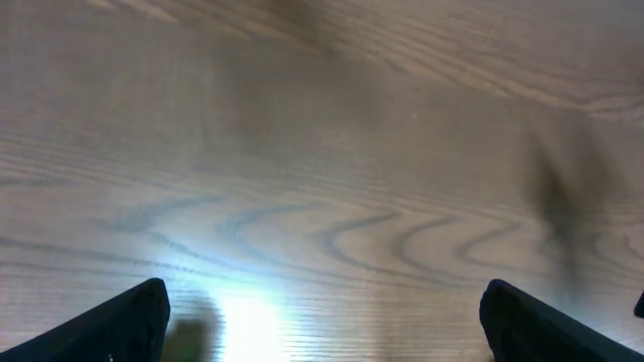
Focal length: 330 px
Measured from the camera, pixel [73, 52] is 32.4 cm away.
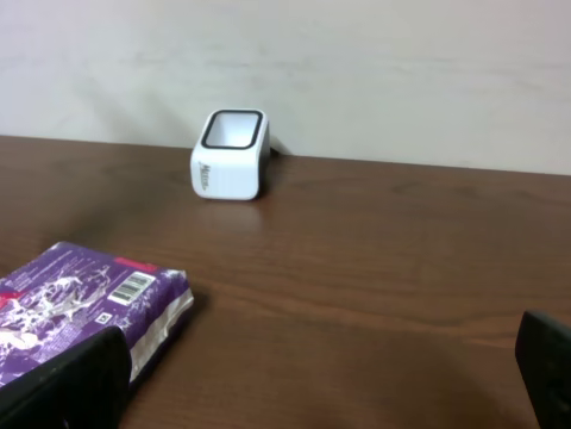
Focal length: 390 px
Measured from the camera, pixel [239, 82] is 58.7 cm away.
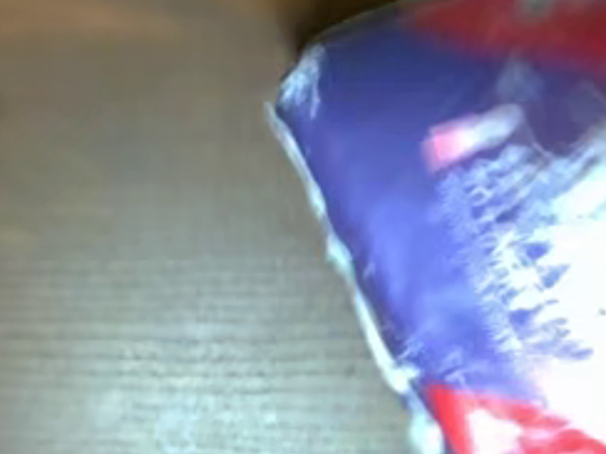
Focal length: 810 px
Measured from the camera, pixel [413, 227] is 15.9 cm away.
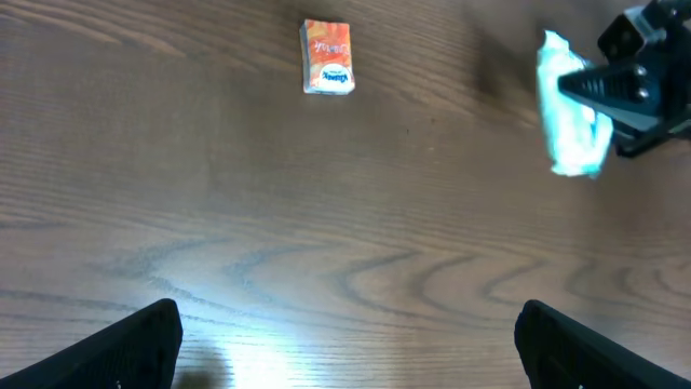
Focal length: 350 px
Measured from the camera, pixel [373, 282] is 41.1 cm away.
